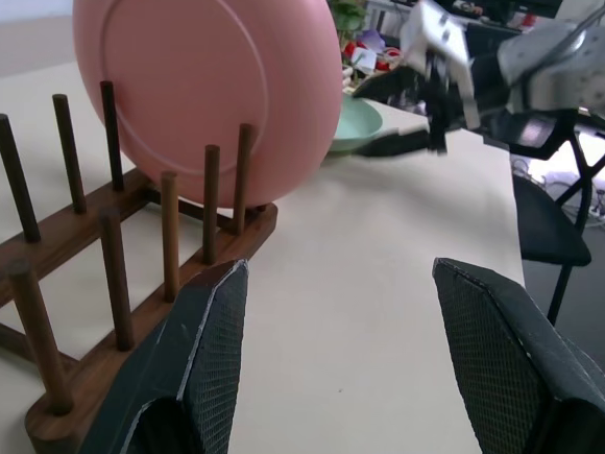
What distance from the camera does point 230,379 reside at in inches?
3.17

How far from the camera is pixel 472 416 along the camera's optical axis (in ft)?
0.267

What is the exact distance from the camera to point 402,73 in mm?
382

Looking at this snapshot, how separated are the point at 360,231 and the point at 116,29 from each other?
0.223 m

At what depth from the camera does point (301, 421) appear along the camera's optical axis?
19.5cm

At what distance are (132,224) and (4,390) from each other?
0.451ft

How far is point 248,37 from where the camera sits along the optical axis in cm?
22.2

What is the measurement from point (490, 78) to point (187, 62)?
262 millimetres

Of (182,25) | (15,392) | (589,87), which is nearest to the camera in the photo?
(15,392)

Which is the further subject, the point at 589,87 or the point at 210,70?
the point at 589,87

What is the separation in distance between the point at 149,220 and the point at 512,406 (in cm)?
28.3

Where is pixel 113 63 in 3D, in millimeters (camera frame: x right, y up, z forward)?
(-120, 104, 261)

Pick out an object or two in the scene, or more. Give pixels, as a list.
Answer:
- rack (126, 246)

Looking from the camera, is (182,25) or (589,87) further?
(589,87)

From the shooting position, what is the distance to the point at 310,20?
0.213 meters

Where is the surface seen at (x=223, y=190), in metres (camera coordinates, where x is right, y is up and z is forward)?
(-0.053, 0.025, 0.282)

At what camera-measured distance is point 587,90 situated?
34.0cm

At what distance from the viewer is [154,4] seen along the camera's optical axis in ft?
0.761
